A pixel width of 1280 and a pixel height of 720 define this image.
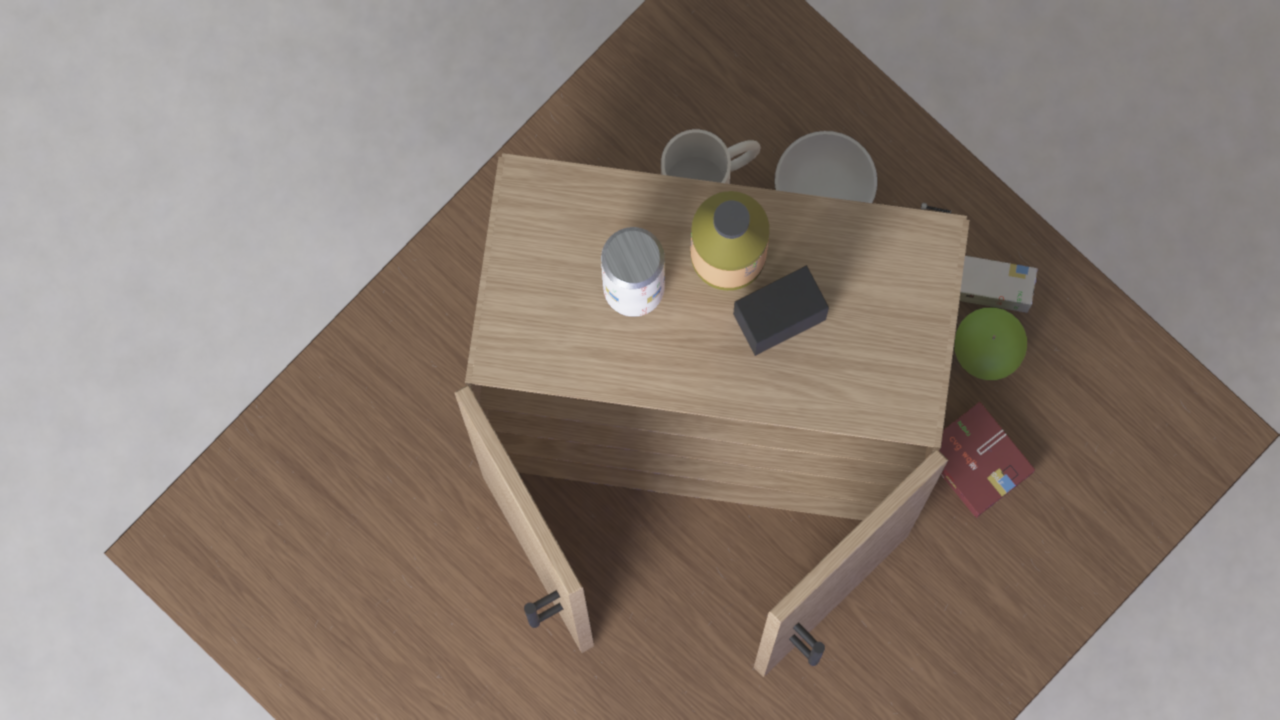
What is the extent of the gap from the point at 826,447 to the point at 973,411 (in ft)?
1.394

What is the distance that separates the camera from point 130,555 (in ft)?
12.405

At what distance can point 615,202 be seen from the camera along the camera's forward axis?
3284 mm

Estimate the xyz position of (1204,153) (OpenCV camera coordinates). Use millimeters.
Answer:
(720, -263, 4798)

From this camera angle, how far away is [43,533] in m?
4.725

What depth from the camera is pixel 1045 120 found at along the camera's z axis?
15.770 feet

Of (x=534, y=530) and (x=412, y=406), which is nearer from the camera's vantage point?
(x=534, y=530)

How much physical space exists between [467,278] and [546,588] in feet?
1.096

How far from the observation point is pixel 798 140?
3.815 meters

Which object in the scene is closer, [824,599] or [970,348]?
[824,599]

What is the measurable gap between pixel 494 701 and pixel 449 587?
0.123 metres

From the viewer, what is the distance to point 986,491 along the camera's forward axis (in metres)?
3.759

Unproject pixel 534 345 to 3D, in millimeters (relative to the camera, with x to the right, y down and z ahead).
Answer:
(-92, -13, 3264)

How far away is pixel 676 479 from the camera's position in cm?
378.6

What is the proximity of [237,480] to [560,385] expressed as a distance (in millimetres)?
641

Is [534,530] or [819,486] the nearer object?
[534,530]

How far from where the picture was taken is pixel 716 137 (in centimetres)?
373.3
